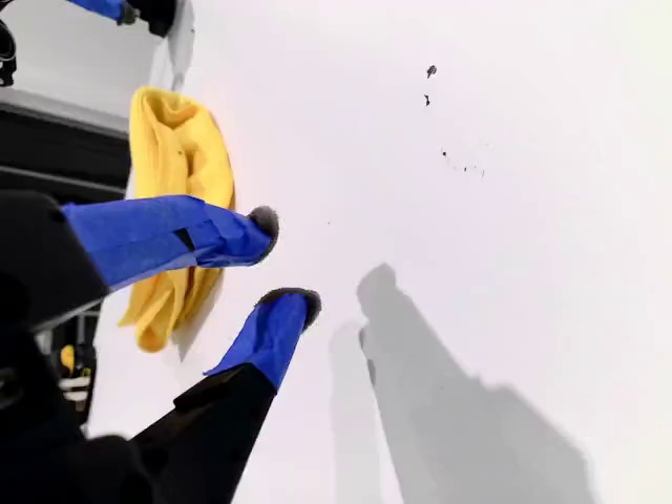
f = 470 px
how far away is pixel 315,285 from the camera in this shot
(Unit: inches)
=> 7.2 in
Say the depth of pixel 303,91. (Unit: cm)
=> 21.8 cm
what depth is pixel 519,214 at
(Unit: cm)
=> 11.4 cm
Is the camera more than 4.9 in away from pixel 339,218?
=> yep
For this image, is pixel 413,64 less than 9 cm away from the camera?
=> nope
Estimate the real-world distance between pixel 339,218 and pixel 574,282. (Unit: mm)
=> 91 mm
